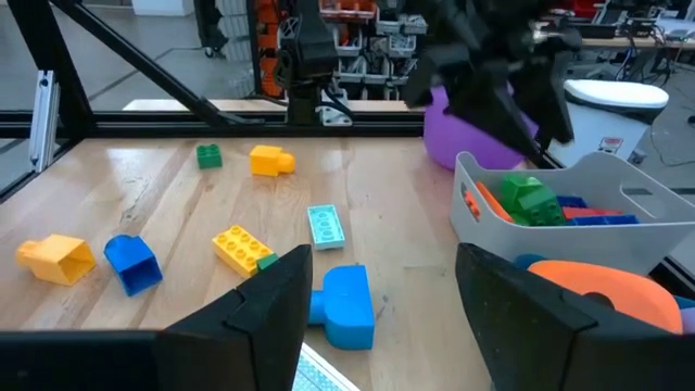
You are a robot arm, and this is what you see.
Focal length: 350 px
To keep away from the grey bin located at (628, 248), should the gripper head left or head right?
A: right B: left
B: left

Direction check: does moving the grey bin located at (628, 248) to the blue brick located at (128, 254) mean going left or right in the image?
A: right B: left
B: left

